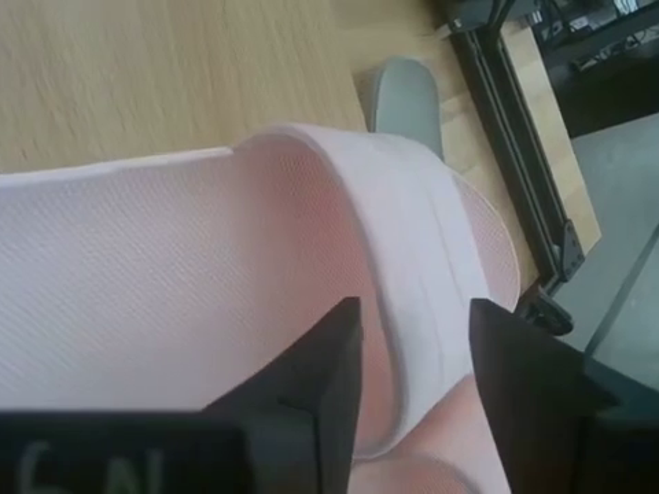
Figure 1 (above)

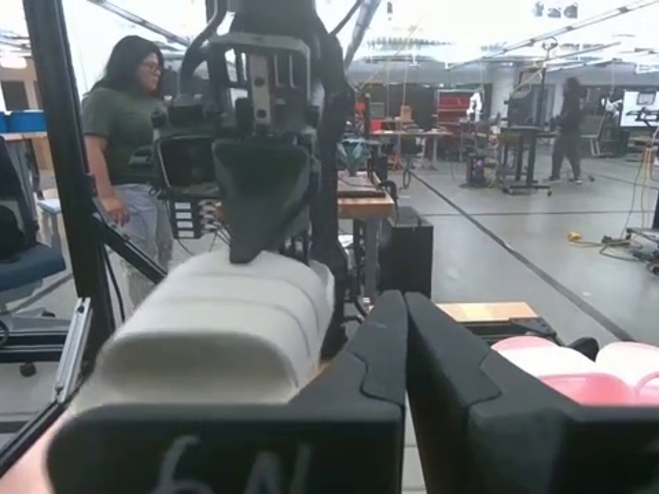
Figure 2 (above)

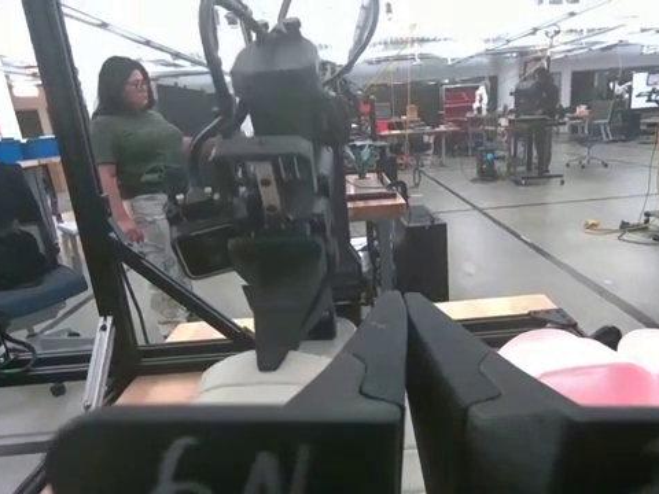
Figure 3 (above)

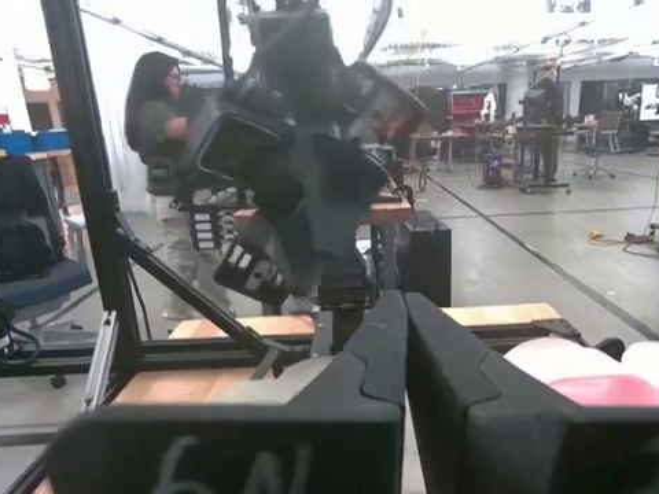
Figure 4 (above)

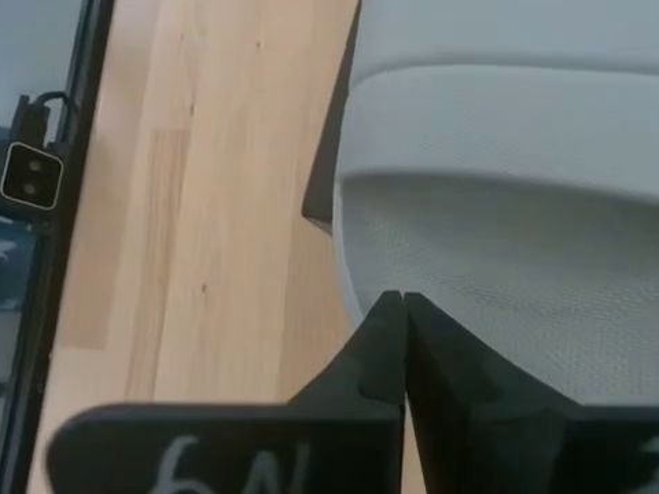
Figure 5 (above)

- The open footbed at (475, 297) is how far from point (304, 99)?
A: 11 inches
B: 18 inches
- A
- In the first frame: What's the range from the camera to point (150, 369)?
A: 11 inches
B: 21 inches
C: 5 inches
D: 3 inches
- C
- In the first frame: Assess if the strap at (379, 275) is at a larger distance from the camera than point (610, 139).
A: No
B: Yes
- A
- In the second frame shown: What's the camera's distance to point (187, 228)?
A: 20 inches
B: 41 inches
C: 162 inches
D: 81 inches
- D
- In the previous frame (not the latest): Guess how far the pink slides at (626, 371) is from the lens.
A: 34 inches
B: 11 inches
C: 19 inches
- B
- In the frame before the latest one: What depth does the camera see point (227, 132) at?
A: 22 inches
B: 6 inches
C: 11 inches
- C
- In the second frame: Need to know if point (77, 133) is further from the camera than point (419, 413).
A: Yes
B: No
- A
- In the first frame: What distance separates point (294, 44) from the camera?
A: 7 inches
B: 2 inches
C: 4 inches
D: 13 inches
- A
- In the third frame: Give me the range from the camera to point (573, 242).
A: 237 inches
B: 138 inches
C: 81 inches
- B
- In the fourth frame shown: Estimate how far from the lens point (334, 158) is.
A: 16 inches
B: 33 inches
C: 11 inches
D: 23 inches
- C
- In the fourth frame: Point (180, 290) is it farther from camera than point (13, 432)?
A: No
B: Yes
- A
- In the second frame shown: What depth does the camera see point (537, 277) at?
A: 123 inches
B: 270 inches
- A
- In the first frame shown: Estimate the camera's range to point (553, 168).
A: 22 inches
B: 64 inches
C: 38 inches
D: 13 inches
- A
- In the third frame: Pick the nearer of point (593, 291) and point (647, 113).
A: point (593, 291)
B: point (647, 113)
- A
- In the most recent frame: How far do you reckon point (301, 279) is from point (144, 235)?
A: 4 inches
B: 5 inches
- B
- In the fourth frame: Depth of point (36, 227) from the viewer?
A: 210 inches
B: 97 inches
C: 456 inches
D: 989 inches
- B
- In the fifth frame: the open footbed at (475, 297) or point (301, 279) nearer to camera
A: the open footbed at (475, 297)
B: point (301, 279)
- A
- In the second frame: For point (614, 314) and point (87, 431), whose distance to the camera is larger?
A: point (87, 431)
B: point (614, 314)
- B
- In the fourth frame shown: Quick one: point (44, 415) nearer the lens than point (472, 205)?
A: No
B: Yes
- B
